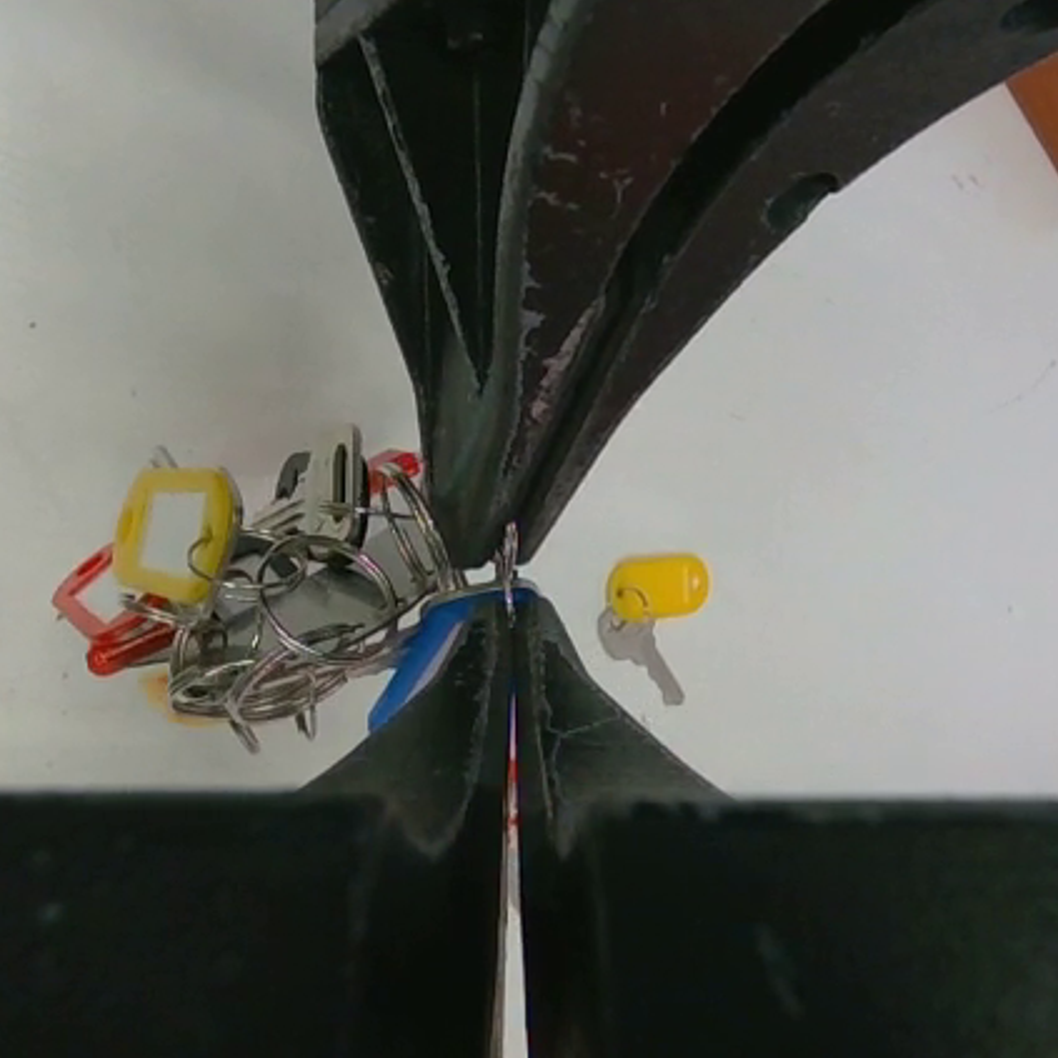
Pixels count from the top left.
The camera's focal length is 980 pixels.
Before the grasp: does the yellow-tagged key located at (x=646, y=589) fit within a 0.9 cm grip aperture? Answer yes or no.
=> No.
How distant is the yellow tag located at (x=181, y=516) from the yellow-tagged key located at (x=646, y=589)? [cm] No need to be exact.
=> 21 cm.
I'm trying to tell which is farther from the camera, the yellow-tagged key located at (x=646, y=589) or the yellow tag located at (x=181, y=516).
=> The yellow-tagged key.
